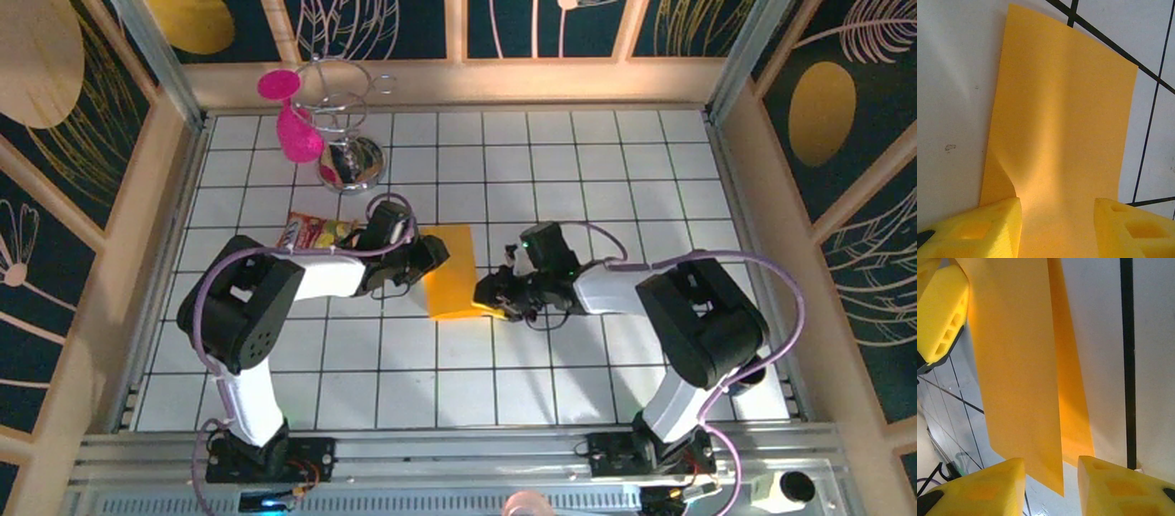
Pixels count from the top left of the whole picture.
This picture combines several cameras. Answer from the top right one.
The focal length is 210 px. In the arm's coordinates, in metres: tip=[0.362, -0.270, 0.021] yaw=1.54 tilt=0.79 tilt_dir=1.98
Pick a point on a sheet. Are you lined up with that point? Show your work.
Sheet: pixel (1060, 118)
Where the gripper would land if lowered vertically: (1040, 198)
Offset right in the image: about 0.012 m
Offset up in the image: about 0.037 m
Image right, in the arm's axes = (cos(yaw), sin(yaw)) = (cos(1.54), sin(1.54)) = (0.031, 1.000)
Image up, in the arm's axes = (-sin(yaw), cos(yaw)) = (-1.000, 0.031)
Move = offset right * image right + offset up * image up = 0.012 * (0.031, 1.000) + 0.037 * (-1.000, 0.031) = (-0.037, 0.013) m
Goal = tip + move = (0.362, -0.270) + (-0.037, 0.013) = (0.325, -0.257) m
Length of the move = sqrt((-0.037)^2 + 0.013^2) = 0.039 m
Lined up (within 0.02 m)? 0.039 >= 0.02, so no
